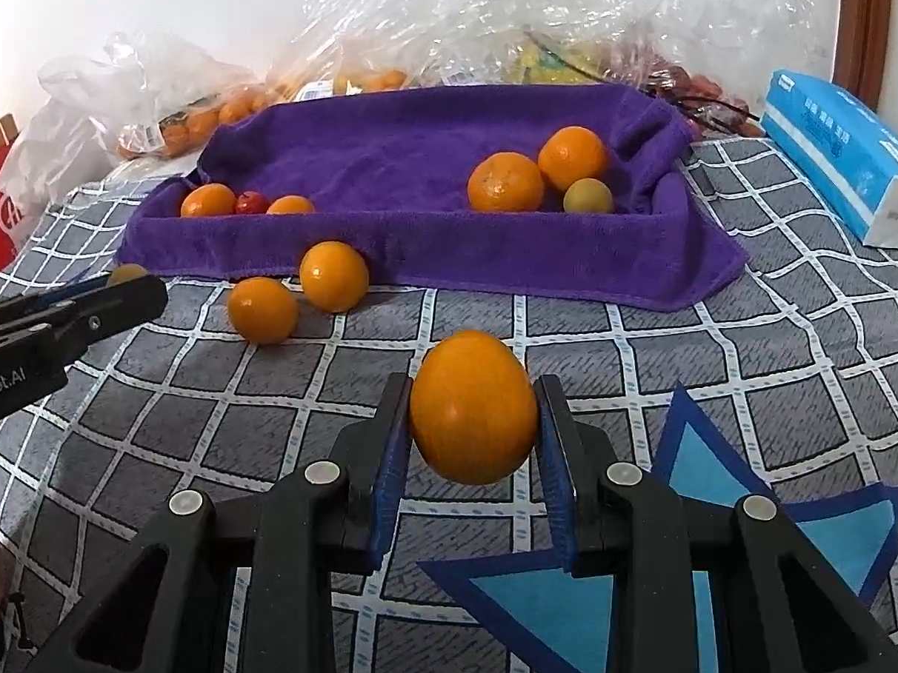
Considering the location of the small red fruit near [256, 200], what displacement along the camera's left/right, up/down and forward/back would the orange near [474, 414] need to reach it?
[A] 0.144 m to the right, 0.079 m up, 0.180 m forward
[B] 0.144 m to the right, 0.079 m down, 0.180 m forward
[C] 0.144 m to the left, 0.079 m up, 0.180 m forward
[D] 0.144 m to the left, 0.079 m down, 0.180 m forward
[C] 0.144 m to the left, 0.079 m up, 0.180 m forward
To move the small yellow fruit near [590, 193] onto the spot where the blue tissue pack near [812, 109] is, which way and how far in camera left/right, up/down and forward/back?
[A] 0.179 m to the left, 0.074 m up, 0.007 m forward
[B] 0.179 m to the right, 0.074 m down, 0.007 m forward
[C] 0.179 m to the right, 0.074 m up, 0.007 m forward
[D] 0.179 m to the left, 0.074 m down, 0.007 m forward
[C] 0.179 m to the right, 0.074 m up, 0.007 m forward
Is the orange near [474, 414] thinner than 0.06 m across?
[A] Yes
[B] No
[A] Yes
